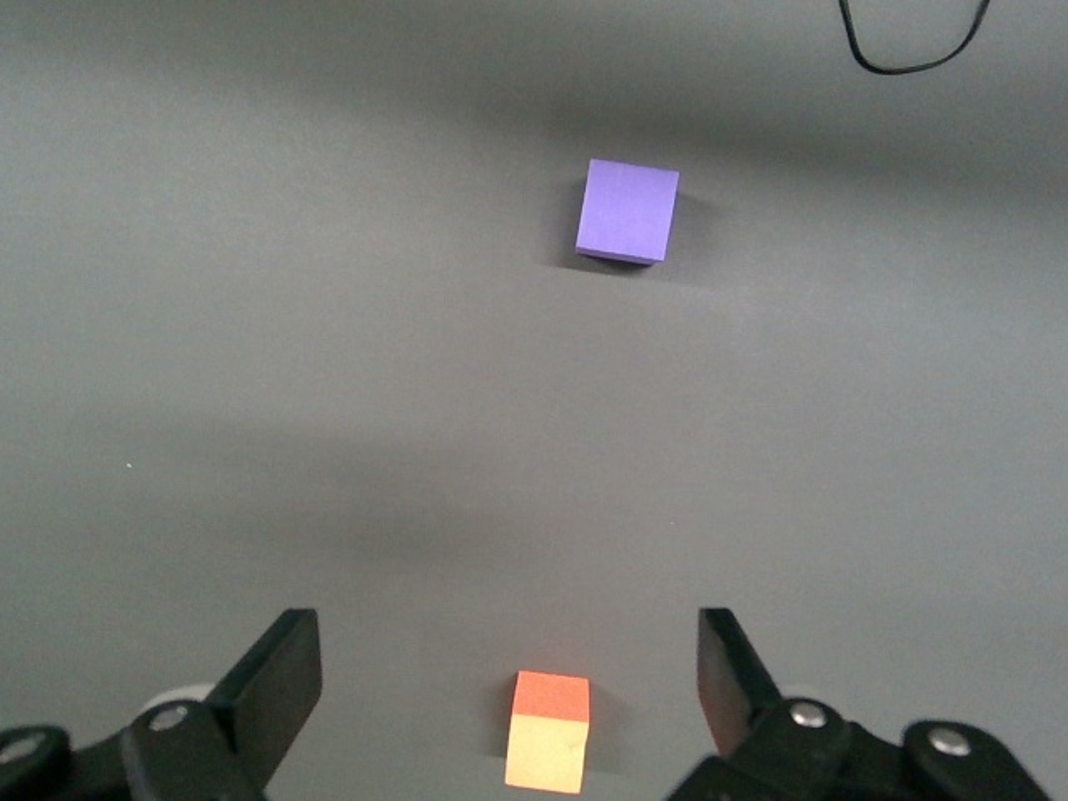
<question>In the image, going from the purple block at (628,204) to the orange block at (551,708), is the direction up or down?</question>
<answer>Down</answer>
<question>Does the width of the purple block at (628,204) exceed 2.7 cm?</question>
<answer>Yes</answer>
